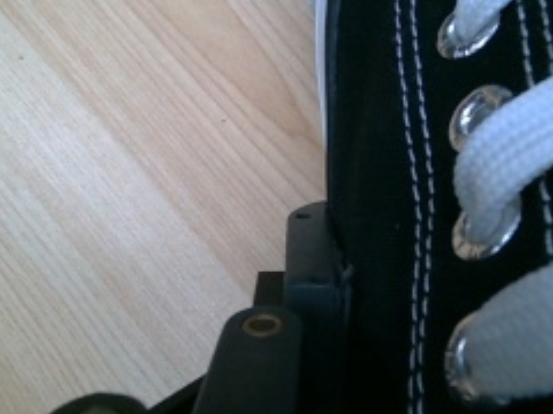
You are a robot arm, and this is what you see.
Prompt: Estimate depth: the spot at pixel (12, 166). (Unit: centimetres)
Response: 14.3 cm or so.

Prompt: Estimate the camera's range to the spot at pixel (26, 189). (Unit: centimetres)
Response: 14.2 cm, roughly.

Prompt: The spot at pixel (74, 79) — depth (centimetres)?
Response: About 14.1 cm.

